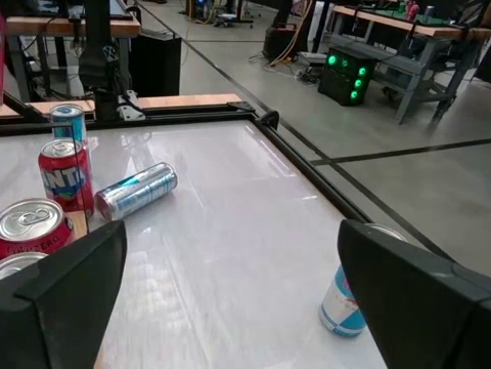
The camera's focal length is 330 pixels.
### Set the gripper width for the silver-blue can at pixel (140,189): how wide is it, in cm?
~4.8 cm

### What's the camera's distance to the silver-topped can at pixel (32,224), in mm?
~269 mm

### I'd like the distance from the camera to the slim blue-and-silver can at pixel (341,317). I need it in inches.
~14.7 in

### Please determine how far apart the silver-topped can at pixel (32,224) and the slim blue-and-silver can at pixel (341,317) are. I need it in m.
~0.334 m

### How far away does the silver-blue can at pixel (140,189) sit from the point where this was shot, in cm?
~51.9 cm

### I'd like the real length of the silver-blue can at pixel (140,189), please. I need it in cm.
~14.1 cm

